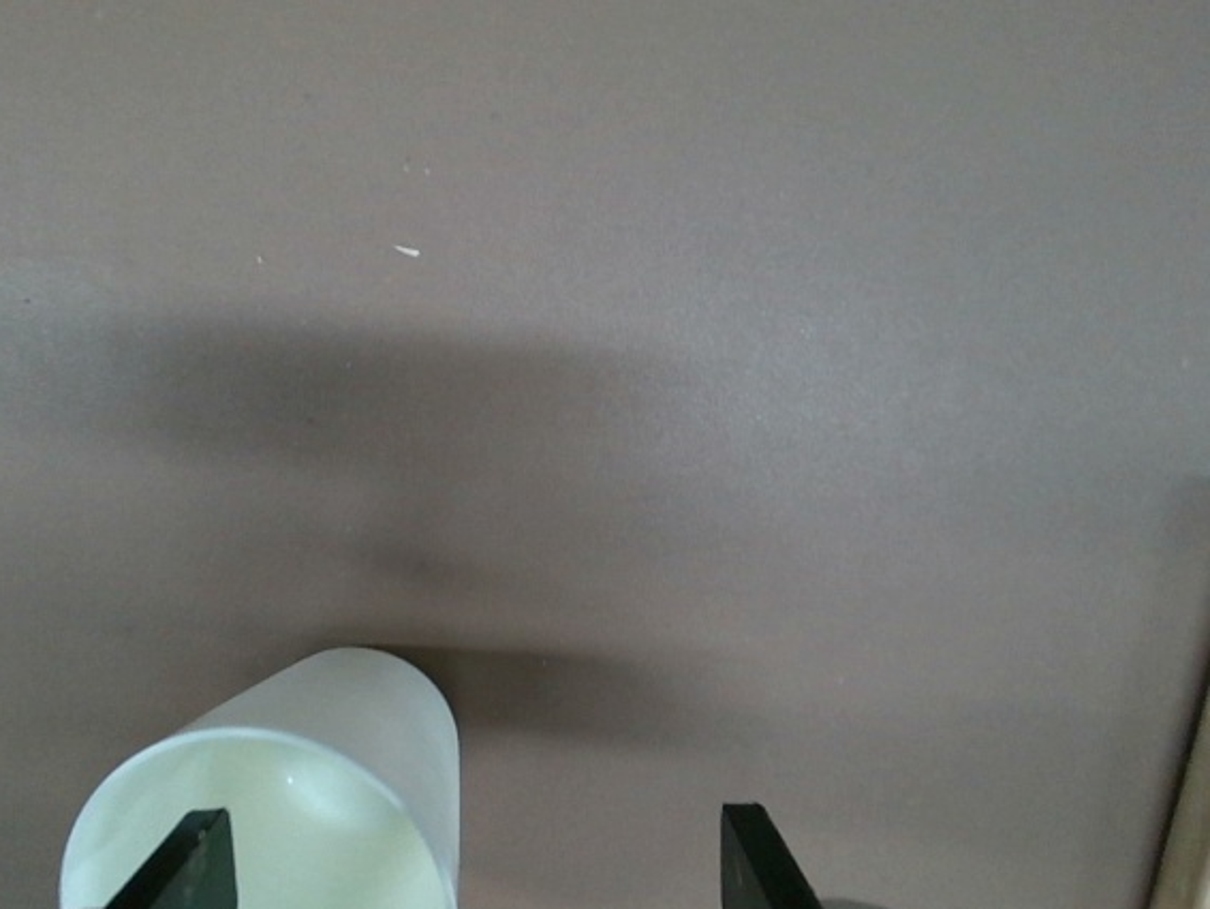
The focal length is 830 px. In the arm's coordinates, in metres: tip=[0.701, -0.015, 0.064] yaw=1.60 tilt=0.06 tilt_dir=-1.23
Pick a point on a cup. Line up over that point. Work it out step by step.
Cup: pixel (347, 811)
Where the gripper would land: (503, 699)
Error right in the picture ≈ -0.045 m
Error up in the picture ≈ -0.033 m
Picture right, in the arm's axes = (cos(yaw), sin(yaw)) = (cos(1.60), sin(1.60)) = (-0.029, 1.000)
Picture up, in the arm's axes = (-sin(yaw), cos(yaw)) = (-1.000, -0.029)
Move = error right × picture right + error up × picture up = -0.045 × (-0.029, 1.000) + (-0.033) × (-1.000, -0.029) = (0.034, -0.044) m
Goal = tip + move = (0.701, -0.015) + (0.034, -0.044) = (0.735, -0.059) m
Length of the move = √(0.034² + (-0.044)²) = 0.056 m
Lined up before the move (within 0.02 m)? 0.056 ≥ 0.02, so no
